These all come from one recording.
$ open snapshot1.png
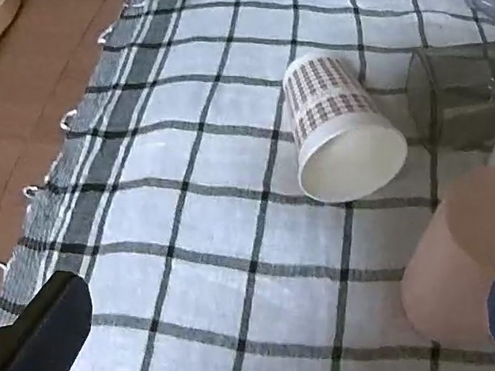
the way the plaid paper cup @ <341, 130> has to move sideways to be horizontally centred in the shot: left.
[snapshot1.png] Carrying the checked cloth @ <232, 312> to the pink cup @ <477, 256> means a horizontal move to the right in the frame.
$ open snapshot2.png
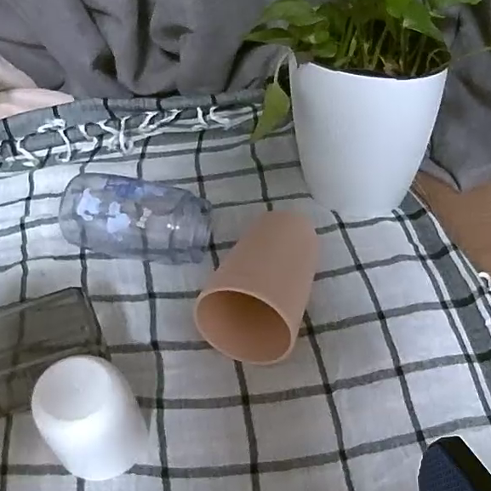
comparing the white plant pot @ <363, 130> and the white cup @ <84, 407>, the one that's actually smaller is the white cup.
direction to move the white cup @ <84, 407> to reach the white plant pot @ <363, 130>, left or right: right
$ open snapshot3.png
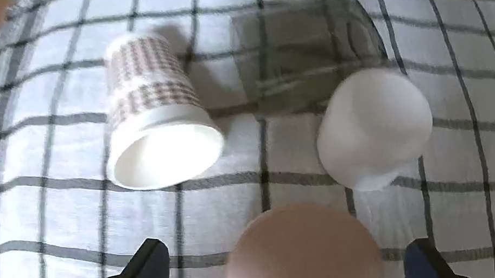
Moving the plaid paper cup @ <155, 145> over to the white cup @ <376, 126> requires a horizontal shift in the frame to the right.
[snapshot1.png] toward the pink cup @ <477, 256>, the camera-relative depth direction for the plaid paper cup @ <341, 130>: closer
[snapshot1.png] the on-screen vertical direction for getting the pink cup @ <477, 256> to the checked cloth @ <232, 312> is down
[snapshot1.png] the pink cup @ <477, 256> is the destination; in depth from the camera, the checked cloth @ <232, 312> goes closer
